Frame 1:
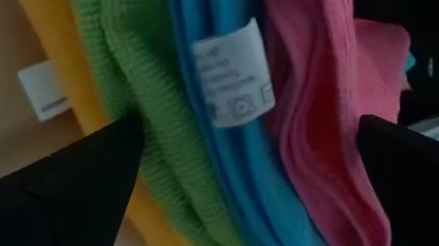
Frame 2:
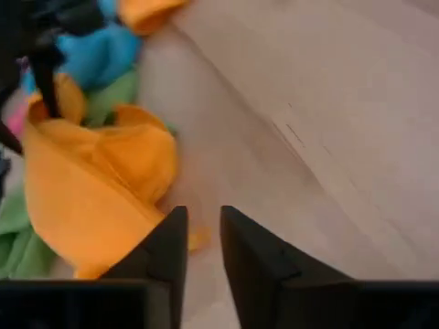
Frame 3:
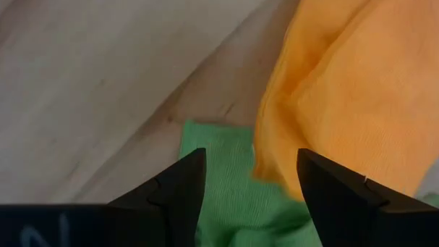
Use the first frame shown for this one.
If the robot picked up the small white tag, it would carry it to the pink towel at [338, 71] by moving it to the right in the frame.
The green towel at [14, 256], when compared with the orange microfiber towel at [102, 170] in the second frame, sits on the left.
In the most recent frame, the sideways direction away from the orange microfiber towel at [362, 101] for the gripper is left.
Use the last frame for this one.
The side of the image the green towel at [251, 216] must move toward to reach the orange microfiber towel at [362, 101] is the right.
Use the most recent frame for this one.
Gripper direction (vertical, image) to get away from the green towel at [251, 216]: up.
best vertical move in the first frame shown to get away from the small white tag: down
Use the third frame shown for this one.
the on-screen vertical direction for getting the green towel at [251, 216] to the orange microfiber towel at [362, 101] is up
